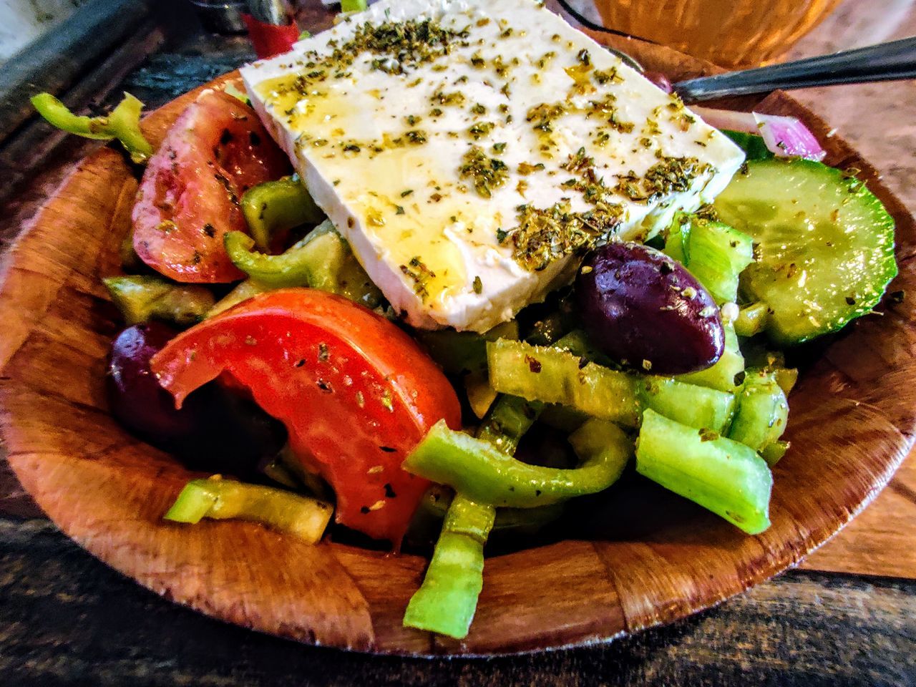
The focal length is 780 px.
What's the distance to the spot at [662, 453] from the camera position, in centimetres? 13.3 centimeters
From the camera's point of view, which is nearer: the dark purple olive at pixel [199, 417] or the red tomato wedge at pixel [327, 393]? The red tomato wedge
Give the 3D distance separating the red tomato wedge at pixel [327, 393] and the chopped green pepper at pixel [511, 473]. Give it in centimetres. 3.6 centimeters
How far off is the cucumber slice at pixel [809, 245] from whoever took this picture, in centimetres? 16.6 centimeters
